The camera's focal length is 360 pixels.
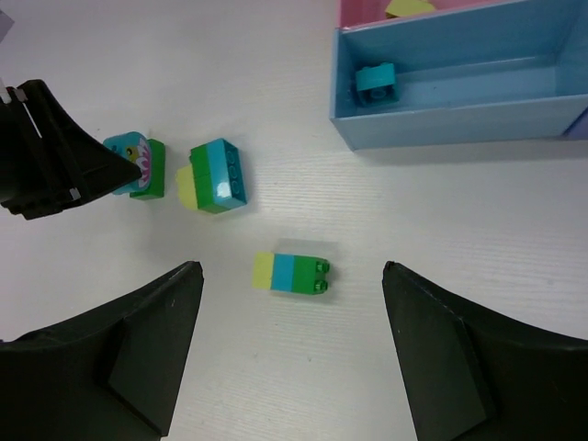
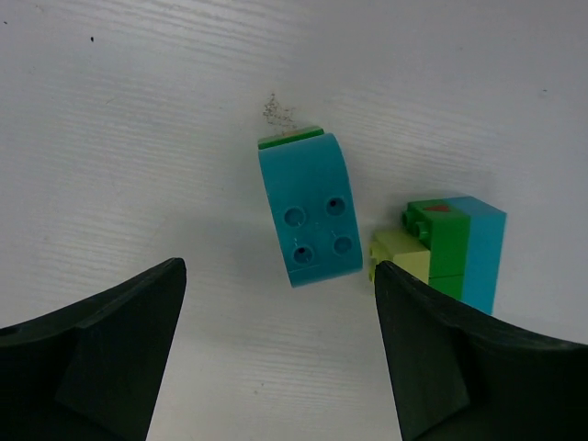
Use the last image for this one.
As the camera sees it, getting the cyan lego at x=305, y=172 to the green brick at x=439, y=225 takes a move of 0.066m to the right, 0.020m down and 0.039m forward.
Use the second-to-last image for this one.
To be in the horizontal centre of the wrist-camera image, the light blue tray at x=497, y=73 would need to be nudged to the left.
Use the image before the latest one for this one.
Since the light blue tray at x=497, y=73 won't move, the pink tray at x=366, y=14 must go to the right in the image to meet it.
